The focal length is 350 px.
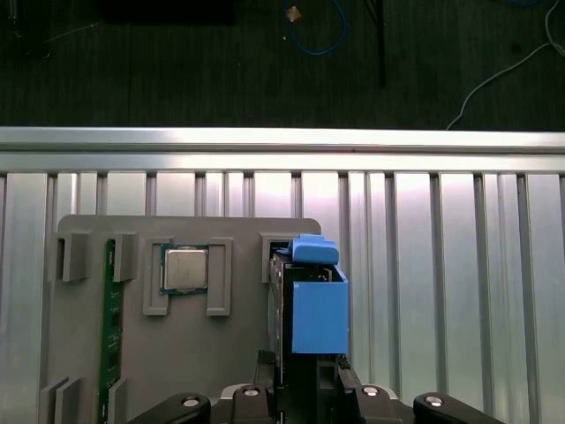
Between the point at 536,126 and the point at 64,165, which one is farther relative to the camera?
the point at 536,126

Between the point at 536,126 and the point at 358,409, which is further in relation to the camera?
the point at 536,126

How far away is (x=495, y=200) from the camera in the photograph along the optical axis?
0.30 m

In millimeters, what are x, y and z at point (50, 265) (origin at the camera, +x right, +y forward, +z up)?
(-165, 246, -35)

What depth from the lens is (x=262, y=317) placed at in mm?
273

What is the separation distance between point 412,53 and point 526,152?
1.04 m

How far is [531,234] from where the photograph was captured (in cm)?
29.8

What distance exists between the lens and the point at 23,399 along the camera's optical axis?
26.3 centimetres

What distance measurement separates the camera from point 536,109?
120.5 centimetres

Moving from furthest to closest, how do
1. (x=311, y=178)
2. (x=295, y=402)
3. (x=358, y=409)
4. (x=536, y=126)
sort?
(x=536, y=126), (x=311, y=178), (x=295, y=402), (x=358, y=409)

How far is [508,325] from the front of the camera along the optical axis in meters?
0.29

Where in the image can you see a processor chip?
(185, 270)

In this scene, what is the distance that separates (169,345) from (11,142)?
20.5 centimetres

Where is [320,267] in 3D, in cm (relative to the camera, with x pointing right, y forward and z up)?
(1.5, 14.0, -2.1)

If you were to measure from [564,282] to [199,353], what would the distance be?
31.3 cm

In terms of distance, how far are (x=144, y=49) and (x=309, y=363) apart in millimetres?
1243

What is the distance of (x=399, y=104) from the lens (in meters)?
1.17

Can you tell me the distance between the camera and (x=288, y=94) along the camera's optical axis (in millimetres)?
1141
